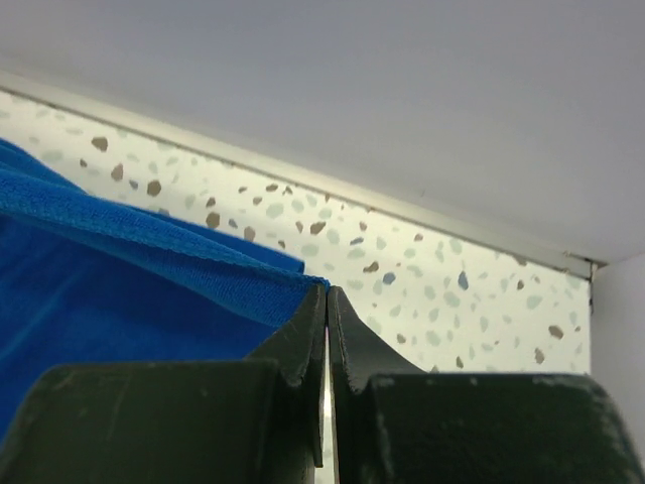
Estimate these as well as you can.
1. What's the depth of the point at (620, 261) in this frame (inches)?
19.9
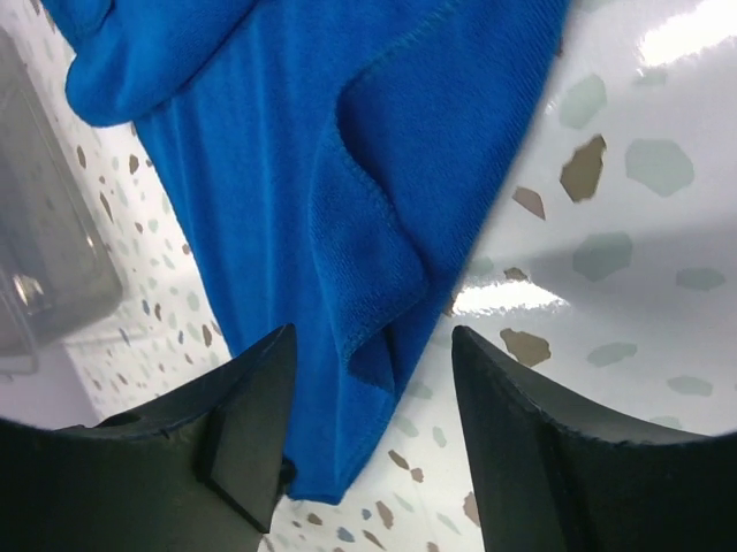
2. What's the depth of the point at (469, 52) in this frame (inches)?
5.6
